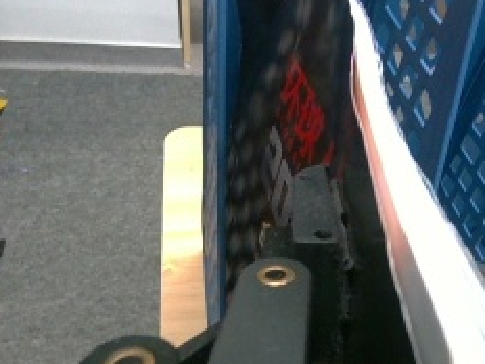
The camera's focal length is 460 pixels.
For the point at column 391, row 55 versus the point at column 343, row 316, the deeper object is the point at column 391, row 55.
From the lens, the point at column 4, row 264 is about one hundred six centimetres away.
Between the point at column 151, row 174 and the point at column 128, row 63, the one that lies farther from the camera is the point at column 128, row 63.
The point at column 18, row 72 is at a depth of one hundred fifty-three centimetres.
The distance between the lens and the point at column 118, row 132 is one hundred thirty-seven centimetres.
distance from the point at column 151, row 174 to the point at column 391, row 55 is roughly one hundred ten centimetres
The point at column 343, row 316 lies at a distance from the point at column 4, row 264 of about one hundred twelve centimetres.
